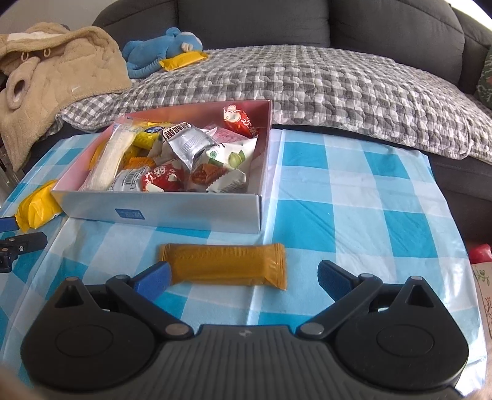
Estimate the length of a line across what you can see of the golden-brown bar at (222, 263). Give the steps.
Real span ≈ 3.2 cm
Edge pixels: (222, 245), (222, 285)
Span in the image = 285 − 245 = 40 px
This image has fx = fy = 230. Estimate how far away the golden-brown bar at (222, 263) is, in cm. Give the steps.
Distance = focal length × real span ÷ span in the image = 230 × 3.2 ÷ 40 = 18.4 cm
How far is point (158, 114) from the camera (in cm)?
32.3
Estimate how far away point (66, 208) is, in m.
0.220
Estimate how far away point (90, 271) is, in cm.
17.7
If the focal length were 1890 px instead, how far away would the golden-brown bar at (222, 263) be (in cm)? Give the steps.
Distance = focal length × real span ÷ span in the image = 1890 × 3.2 ÷ 40 = 151.2 cm
